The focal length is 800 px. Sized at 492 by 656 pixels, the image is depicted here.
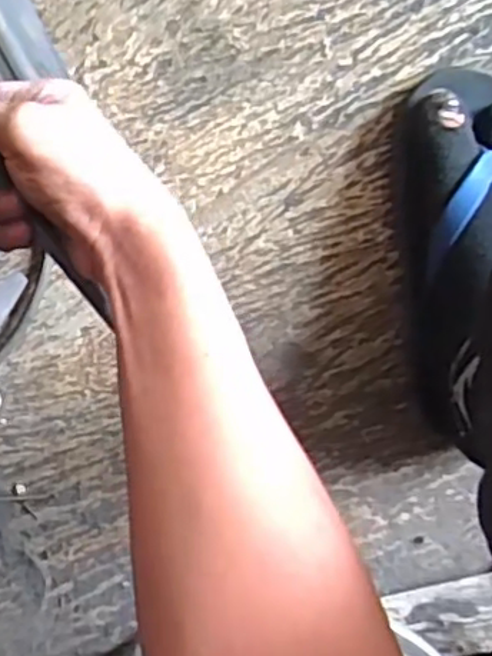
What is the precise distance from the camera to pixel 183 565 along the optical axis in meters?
0.280

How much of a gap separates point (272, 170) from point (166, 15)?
13.1 cm

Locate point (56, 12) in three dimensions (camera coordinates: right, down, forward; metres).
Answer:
(-0.133, -0.222, 0.538)

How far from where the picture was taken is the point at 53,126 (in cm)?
33.2

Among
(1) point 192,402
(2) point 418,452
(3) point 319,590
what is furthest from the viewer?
(2) point 418,452

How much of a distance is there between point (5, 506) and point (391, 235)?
35.4 centimetres

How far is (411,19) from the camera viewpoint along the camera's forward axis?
53.9 centimetres

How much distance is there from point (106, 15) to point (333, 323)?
27.1cm

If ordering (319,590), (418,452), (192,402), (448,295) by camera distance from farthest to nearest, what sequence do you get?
(418,452) → (448,295) → (192,402) → (319,590)

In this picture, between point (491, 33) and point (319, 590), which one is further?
point (491, 33)

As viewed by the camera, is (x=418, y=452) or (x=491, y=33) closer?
(x=491, y=33)

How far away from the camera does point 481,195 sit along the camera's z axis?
0.508 metres

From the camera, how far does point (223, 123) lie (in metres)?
0.553

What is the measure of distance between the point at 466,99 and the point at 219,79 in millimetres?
165

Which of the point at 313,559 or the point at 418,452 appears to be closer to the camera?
the point at 313,559

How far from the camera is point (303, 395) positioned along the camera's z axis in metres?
0.591

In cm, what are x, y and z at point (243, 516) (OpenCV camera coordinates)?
(-0.1, 6.3, 27.7)

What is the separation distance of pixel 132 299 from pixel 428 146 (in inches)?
10.80

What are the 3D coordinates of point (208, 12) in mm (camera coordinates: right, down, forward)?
(-26, -218, 537)

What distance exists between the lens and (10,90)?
357 millimetres

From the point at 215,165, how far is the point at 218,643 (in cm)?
36.6

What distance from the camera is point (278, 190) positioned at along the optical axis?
563 mm

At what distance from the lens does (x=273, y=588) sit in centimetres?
26.7
